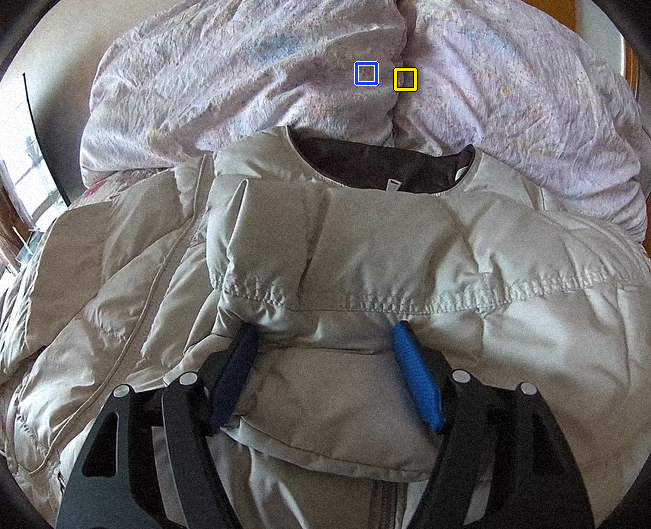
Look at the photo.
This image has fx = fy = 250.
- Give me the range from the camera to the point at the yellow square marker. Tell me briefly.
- Depth: 23.4 centimetres.
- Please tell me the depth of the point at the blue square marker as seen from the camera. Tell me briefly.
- Roughly 21.2 centimetres.
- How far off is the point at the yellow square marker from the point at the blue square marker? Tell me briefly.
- Close to 6.0 centimetres.
